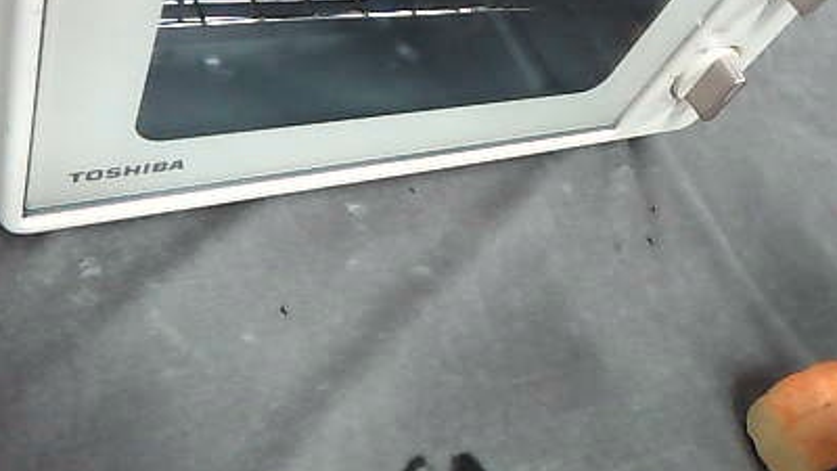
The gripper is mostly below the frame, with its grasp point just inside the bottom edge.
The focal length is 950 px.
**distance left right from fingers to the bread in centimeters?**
right by 16.8 centimeters

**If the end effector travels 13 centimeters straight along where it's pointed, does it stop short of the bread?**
yes

